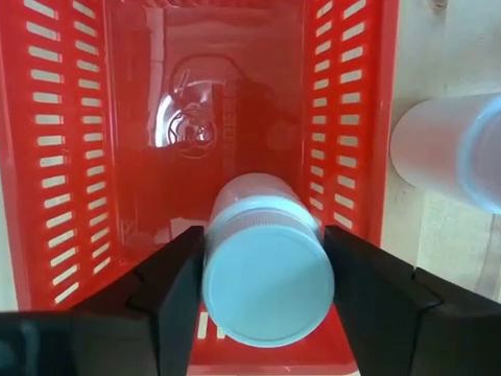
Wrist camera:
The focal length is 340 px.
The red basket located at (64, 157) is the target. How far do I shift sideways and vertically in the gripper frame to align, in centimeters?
7.4 cm left; 2.2 cm up
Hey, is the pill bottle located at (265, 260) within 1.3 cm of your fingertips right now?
No
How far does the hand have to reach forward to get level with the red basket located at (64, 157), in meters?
0.023 m
